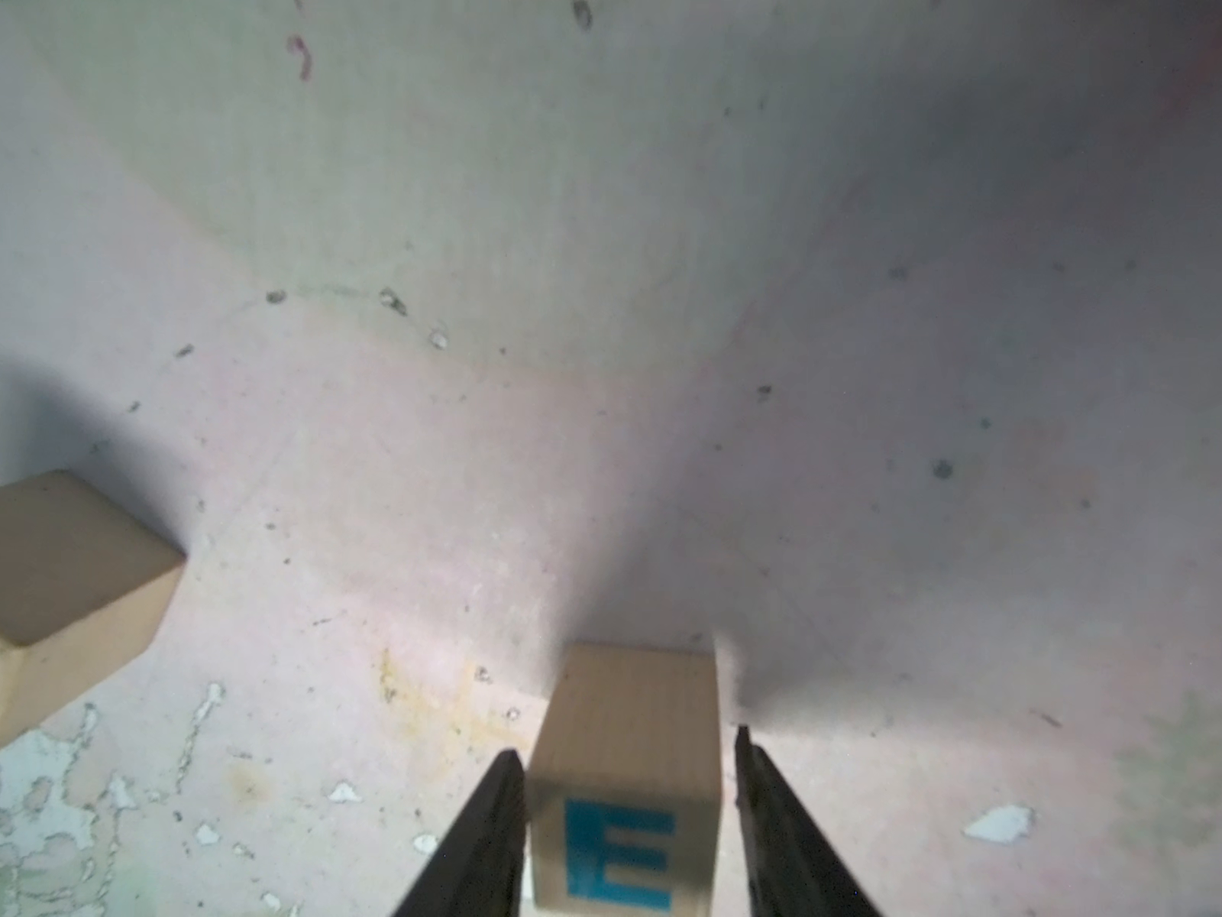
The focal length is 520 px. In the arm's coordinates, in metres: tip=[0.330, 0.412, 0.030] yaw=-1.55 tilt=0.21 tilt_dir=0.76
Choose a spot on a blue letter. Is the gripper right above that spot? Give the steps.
Blue letter: at (593, 851)
Spot straight below the gripper: (618, 764)
Error right in the image ≈ -0.001 m
Error up in the image ≈ 0.003 m
Image right, in the arm's axes = (cos(yaw), sin(yaw)) = (cos(-1.55), sin(-1.55)) = (0.021, -1.000)
Image up, in the arm's axes = (-sin(yaw), cos(yaw)) = (1.000, 0.021)
Move = error right * image right + error up * image up = -0.001 * (0.021, -1.000) + 0.003 * (1.000, 0.021) = (0.003, 0.001) m
Goal = tip + move = (0.330, 0.412) + (0.003, 0.001) = (0.333, 0.413) m
Length of the move = sqrt(0.003^2 + 0.001^2) = 0.003 m
Lined up (within 0.02 m)? 0.003 < 0.02, so yes
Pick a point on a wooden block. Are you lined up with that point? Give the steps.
Wooden block: at (623, 781)
Spot straight below the gripper: (618, 764)
Error right in the image ≈ 0.003 m
Error up in the image ≈ 0.015 m (measured parallel to the ground, though from here the point appears below the landing spot)
Image right, in the arm's axes = (cos(yaw), sin(yaw)) = (cos(-1.55), sin(-1.55)) = (0.021, -1.000)
Image up, in the arm's axes = (-sin(yaw), cos(yaw)) = (1.000, 0.021)
Move = error right * image right + error up * image up = 0.003 * (0.021, -1.000) + 0.015 * (1.000, 0.021) = (0.015, -0.003) m
Goal = tip + move = (0.330, 0.412) + (0.015, -0.003) = (0.345, 0.409) m
Length of the move = sqrt(0.015^2 + (-0.003)^2) = 0.015 m
Lined up (within 0.02 m)? 0.015 < 0.02, so yes
